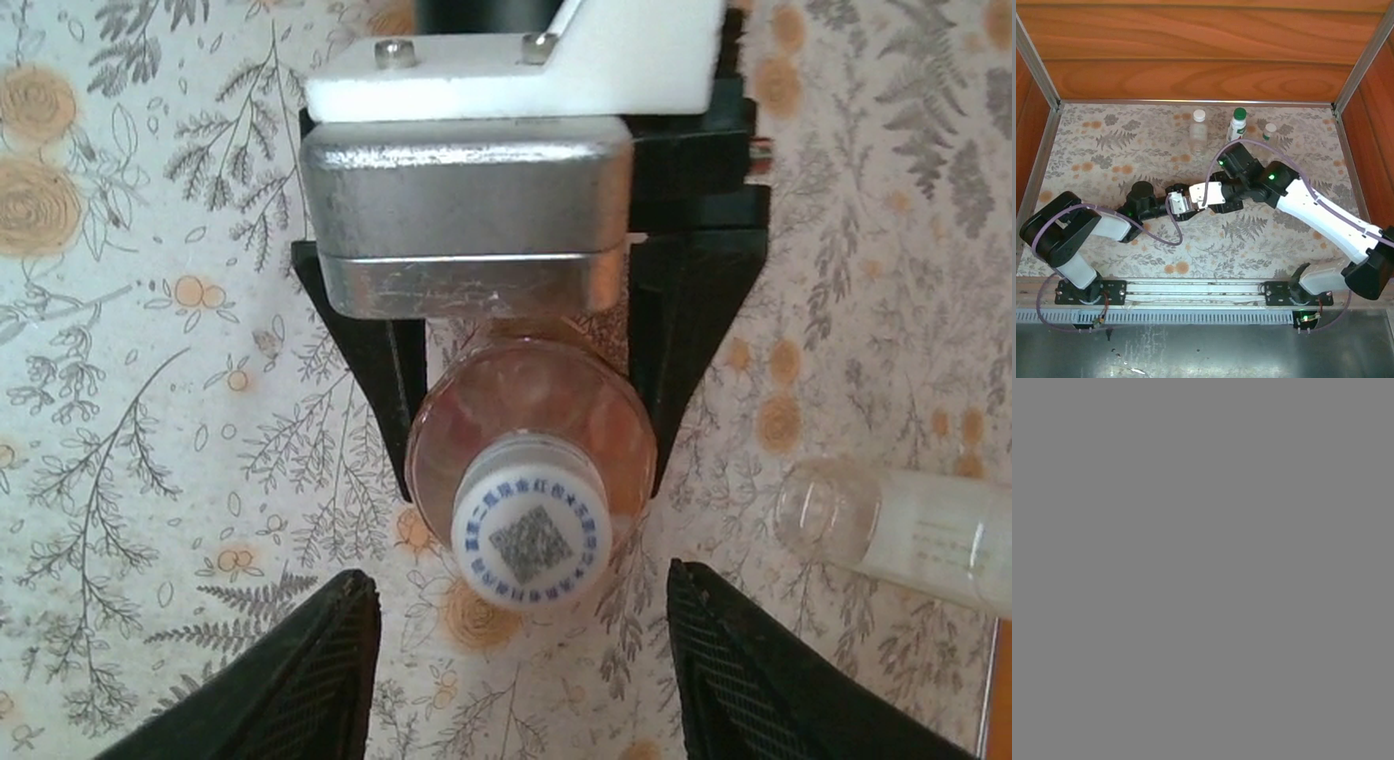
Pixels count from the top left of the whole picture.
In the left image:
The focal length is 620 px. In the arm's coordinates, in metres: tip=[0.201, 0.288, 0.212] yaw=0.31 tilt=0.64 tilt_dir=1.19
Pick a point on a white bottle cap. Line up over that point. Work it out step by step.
White bottle cap: pixel (532, 544)
Going straight down, the gripper lands at: (481, 565)
Offset right in the image ≈ 0.008 m
Offset up in the image ≈ 0.004 m
Image right, in the arm's axes = (cos(yaw), sin(yaw)) = (cos(0.31), sin(0.31)) = (0.952, 0.305)
Image up, in the arm's axes = (-sin(yaw), cos(yaw)) = (-0.305, 0.952)
Move = offset right × image right + offset up × image up = 0.008 × (0.952, 0.305) + 0.004 × (-0.305, 0.952) = (0.006, 0.006) m
Target = tip + move = (0.201, 0.288) + (0.006, 0.006) = (0.207, 0.294) m
Length of the move = √(0.006² + 0.006²) = 0.008 m
Lined up before moving (within 0.02 m)? 0.008 < 0.02, so yes
